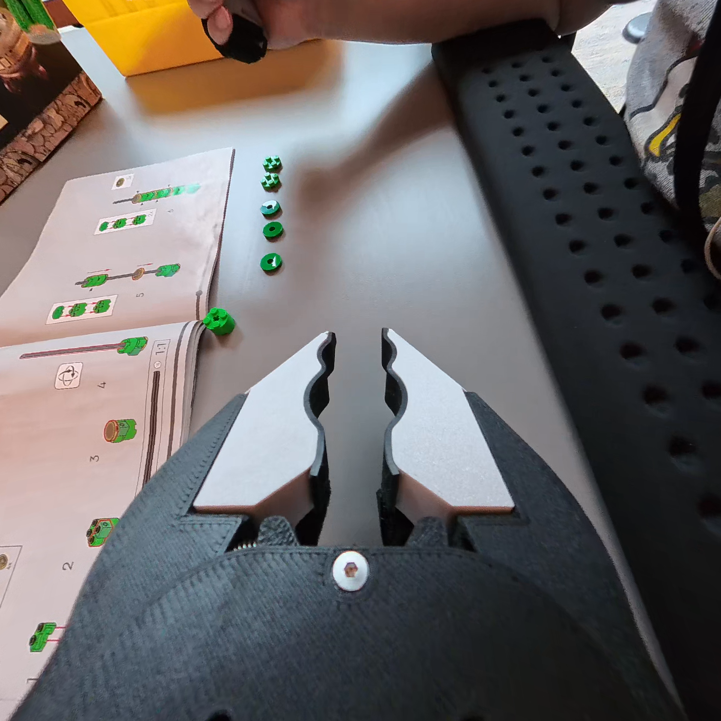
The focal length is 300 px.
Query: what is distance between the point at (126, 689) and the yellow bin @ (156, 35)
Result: Approximately 556 millimetres
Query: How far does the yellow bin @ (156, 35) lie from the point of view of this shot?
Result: Approximately 347 millimetres
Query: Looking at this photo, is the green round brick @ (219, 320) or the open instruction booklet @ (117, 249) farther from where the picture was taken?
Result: The open instruction booklet
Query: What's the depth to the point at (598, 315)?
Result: Approximately 148 millimetres
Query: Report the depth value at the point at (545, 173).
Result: Approximately 193 millimetres
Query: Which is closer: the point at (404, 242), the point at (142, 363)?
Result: The point at (142, 363)
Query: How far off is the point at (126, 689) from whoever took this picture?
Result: Approximately 39 millimetres
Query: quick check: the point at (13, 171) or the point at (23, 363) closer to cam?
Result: The point at (23, 363)
